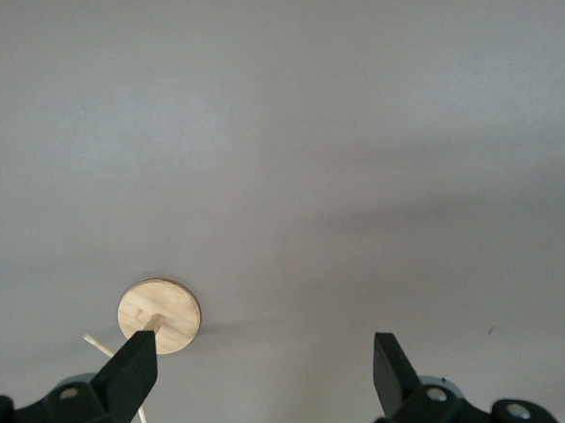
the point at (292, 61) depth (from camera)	53.1 cm.
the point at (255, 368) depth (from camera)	63.2 cm.
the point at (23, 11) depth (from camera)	51.9 cm.
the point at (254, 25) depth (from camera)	52.1 cm.
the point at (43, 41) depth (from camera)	52.7 cm.
